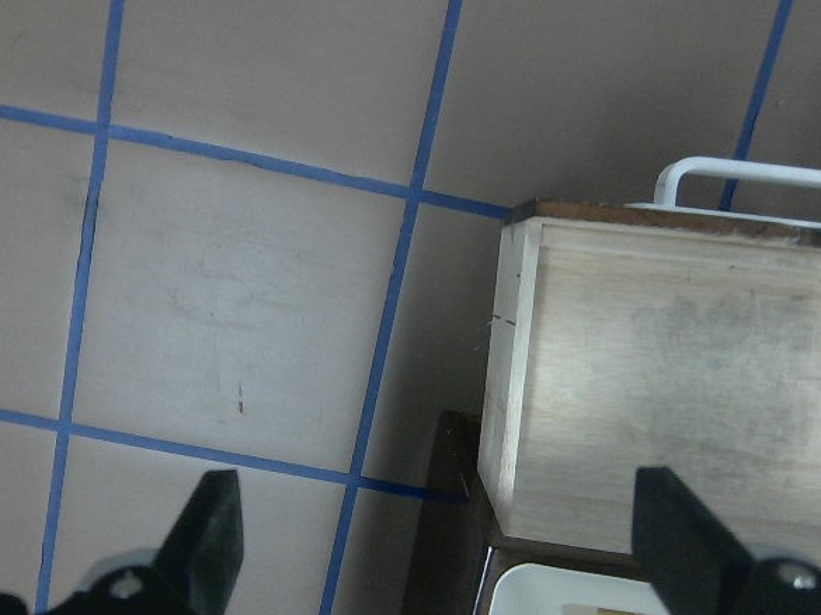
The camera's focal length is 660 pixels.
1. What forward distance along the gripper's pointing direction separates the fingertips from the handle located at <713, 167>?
Approximately 0.223 m.
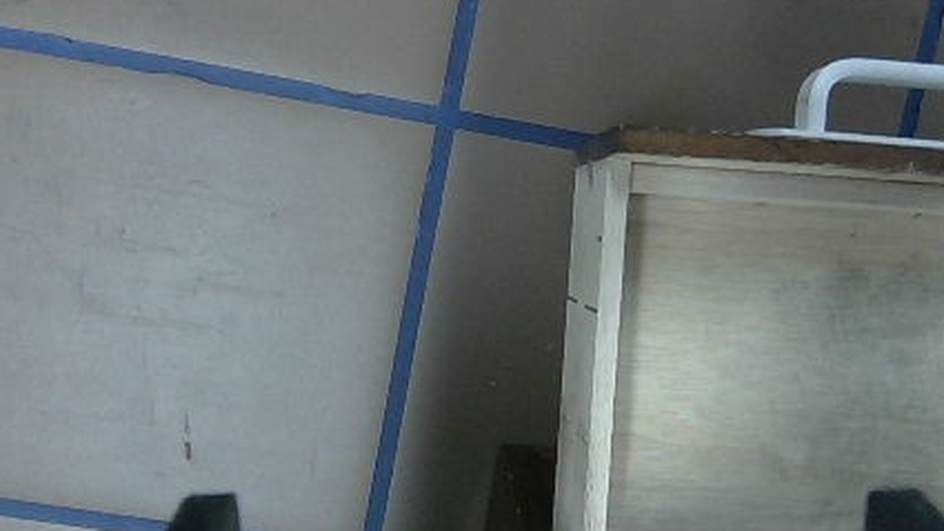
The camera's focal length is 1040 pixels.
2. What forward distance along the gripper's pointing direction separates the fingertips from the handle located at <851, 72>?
Approximately 0.247 m.
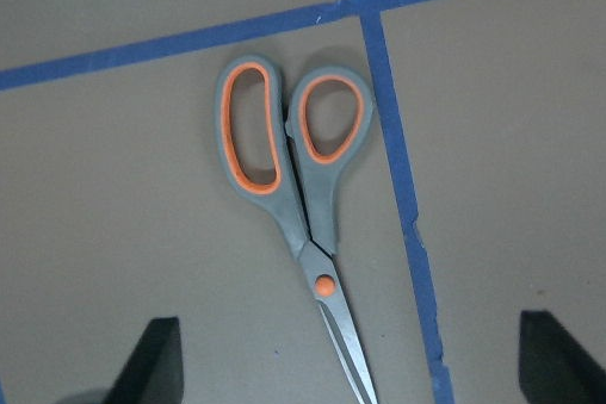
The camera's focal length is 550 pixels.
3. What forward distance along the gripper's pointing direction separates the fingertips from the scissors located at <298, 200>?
Approximately 0.115 m.
